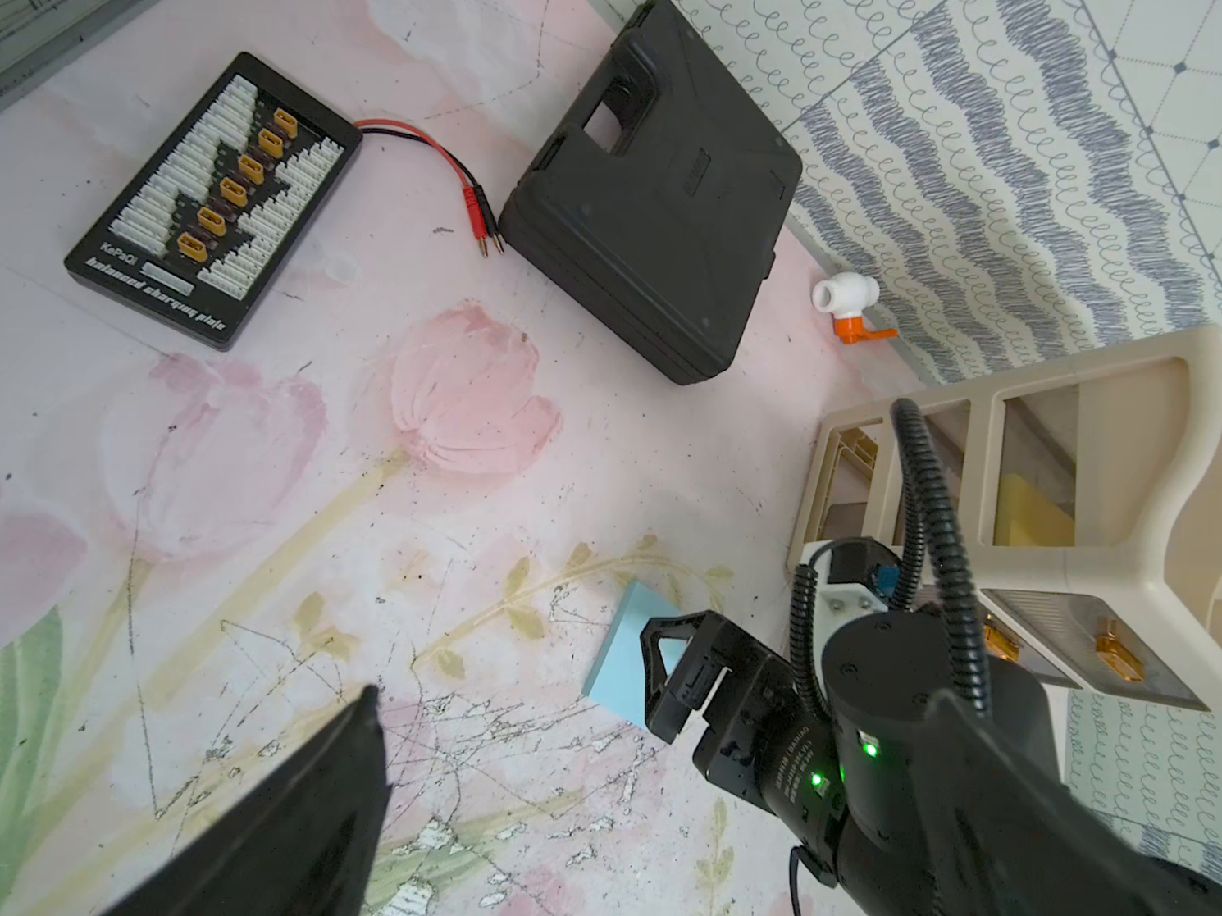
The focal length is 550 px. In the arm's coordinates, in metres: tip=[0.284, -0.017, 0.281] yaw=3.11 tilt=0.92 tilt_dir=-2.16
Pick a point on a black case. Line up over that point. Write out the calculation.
Black case: at (650, 223)
Spot straight below the gripper: (378, 628)
Offset right in the image ≈ 0.128 m
Offset up in the image ≈ 0.247 m
Image right, in the arm's axes = (cos(yaw), sin(yaw)) = (cos(3.11), sin(3.11)) = (-1.000, 0.032)
Image up, in the arm's axes = (-sin(yaw), cos(yaw)) = (-0.032, -1.000)
Move = offset right × image right + offset up × image up = 0.128 × (-1.000, 0.032) + 0.247 × (-0.032, -1.000) = (-0.136, -0.243) m
Goal = tip + move = (0.284, -0.017) + (-0.136, -0.243) = (0.148, -0.260) m
Length of the move = √((-0.136)² + (-0.243)²) = 0.278 m
Lined up to begin with (within 0.02 m)? 0.278 ≥ 0.02, so no
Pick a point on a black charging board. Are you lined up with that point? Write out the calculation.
Black charging board: at (185, 248)
Spot straight below the gripper: (378, 628)
Offset right in the image ≈ -0.112 m
Offset up in the image ≈ 0.172 m
Image right, in the arm's axes = (cos(yaw), sin(yaw)) = (cos(3.11), sin(3.11)) = (-1.000, 0.032)
Image up, in the arm's axes = (-sin(yaw), cos(yaw)) = (-0.032, -1.000)
Move = offset right × image right + offset up × image up = -0.112 × (-1.000, 0.032) + 0.172 × (-0.032, -1.000) = (0.106, -0.176) m
Goal = tip + move = (0.284, -0.017) + (0.106, -0.176) = (0.390, -0.193) m
Length of the move = √(0.106² + (-0.176)²) = 0.205 m
Lined up (within 0.02 m)? 0.205 ≥ 0.02, so no
